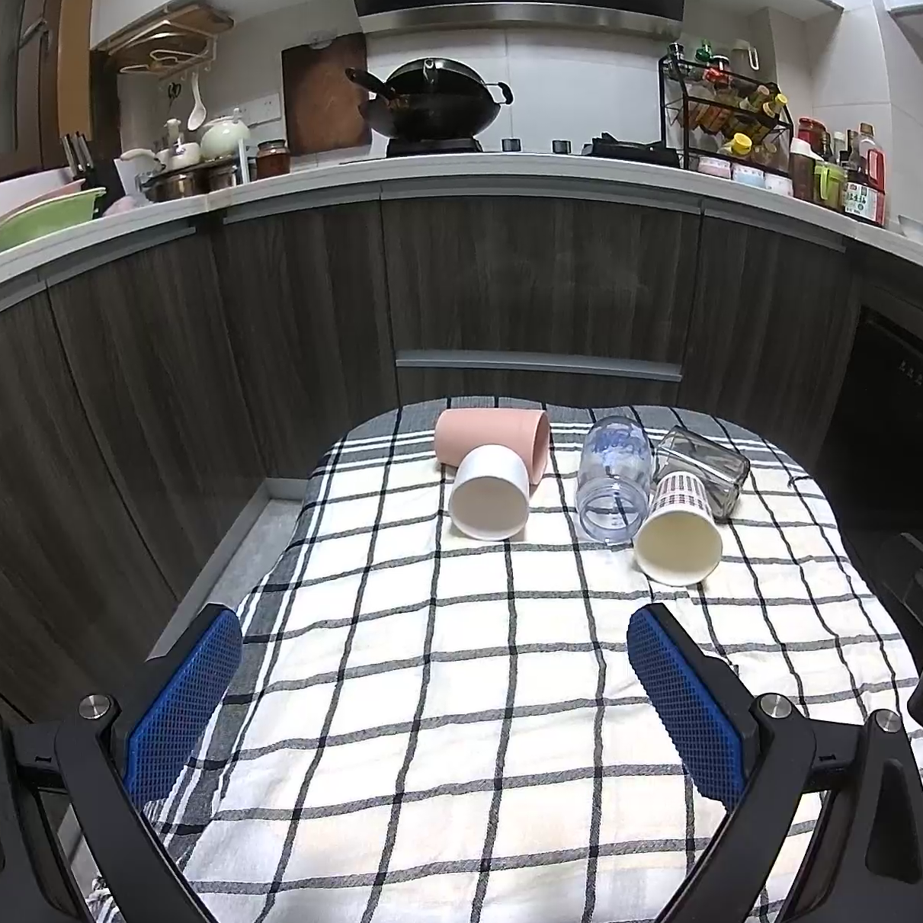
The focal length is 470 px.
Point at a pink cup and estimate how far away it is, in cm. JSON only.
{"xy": [493, 437], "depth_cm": 44.2}
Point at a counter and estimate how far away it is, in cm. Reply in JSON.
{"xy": [516, 174], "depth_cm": 68.6}
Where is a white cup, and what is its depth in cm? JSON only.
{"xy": [489, 491], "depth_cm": 38.2}
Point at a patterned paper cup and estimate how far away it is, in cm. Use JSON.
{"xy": [677, 525], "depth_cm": 32.9}
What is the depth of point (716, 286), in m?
0.728
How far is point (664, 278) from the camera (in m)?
0.747
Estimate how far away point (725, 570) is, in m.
0.353
